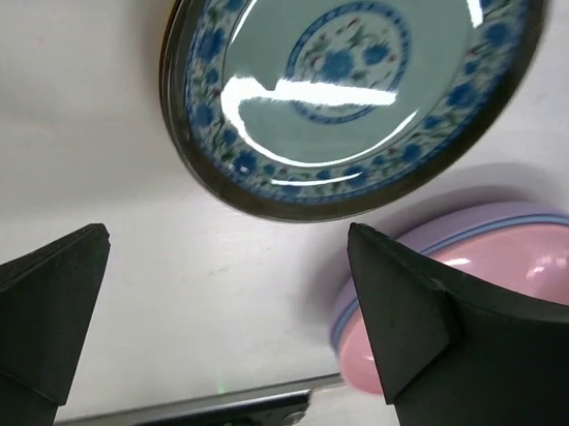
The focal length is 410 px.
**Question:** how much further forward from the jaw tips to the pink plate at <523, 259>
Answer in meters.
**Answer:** Around 0.064 m.

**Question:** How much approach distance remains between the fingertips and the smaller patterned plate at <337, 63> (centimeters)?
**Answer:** Around 6.0 cm.

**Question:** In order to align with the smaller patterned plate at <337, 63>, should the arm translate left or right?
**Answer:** Right.

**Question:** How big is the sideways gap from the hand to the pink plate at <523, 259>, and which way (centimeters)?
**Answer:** Right 21.7 cm.

